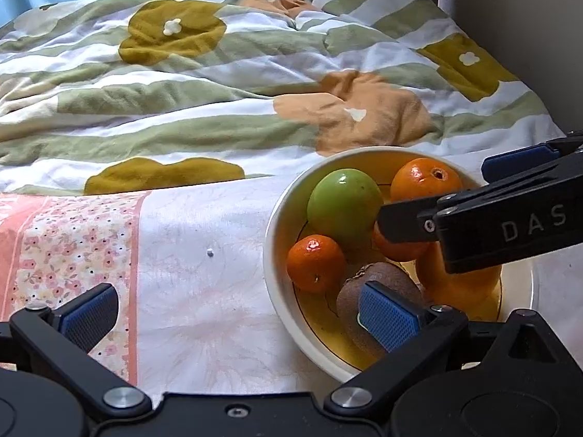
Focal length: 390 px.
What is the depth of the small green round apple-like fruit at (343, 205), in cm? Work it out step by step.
True span: about 5.0 cm
Opposite edges: (329, 236), (360, 170)
Span in the image = sqrt((360 - 329)^2 + (236 - 170)^2) = 73 px
Distance = focal length * true span / span in the image = 390 * 5.0 / 73 = 26.7 cm
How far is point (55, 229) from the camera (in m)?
0.307
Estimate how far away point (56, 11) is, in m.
0.976
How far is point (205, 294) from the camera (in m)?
0.265
